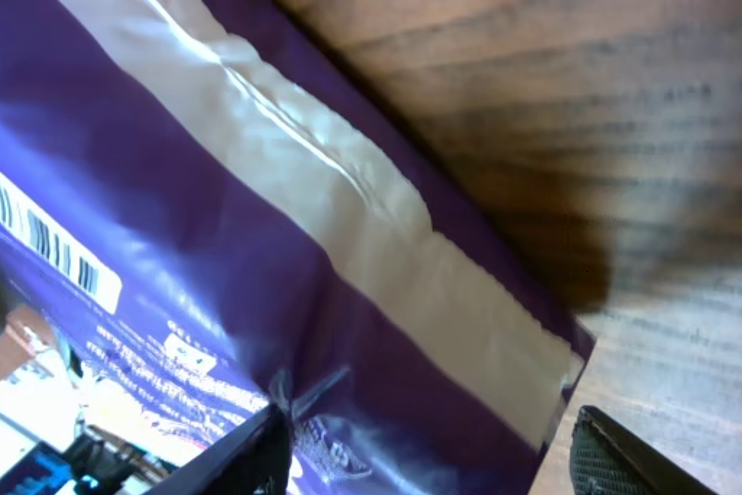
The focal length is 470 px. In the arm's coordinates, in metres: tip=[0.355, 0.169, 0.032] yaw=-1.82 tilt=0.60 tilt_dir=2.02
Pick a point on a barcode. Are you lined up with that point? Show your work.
Barcode: at (16, 210)
Spot straight below the gripper: (427, 431)
Offset right in the image ≈ -0.079 m
Offset up in the image ≈ 0.037 m
Image right, in the arm's axes = (cos(yaw), sin(yaw)) = (cos(-1.82), sin(-1.82)) = (-0.247, -0.969)
Image up, in the arm's axes = (-sin(yaw), cos(yaw)) = (0.969, -0.247)
Move = offset right × image right + offset up × image up = -0.079 × (-0.247, -0.969) + 0.037 × (0.969, -0.247) = (0.055, 0.067) m
Target = tip + move = (0.355, 0.169) + (0.055, 0.067) = (0.410, 0.236) m
Distance to move = √(0.055² + 0.067²) = 0.087 m
Lined up (within 0.02 m)? 0.087 ≥ 0.02, so no
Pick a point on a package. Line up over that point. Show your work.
Package: at (261, 265)
Spot straight below the gripper: (427, 431)
Offset right in the image ≈ -0.034 m
Offset up in the image ≈ 0.032 m
Image right, in the arm's axes = (cos(yaw), sin(yaw)) = (cos(-1.82), sin(-1.82)) = (-0.247, -0.969)
Image up, in the arm's axes = (-sin(yaw), cos(yaw)) = (0.969, -0.247)
Move = offset right × image right + offset up × image up = -0.034 × (-0.247, -0.969) + 0.032 × (0.969, -0.247) = (0.039, 0.025) m
Target = tip + move = (0.355, 0.169) + (0.039, 0.025) = (0.394, 0.194) m
Distance to move = √(0.039² + 0.025²) = 0.046 m
Lined up before the move (within 0.02 m)? 0.046 ≥ 0.02, so no
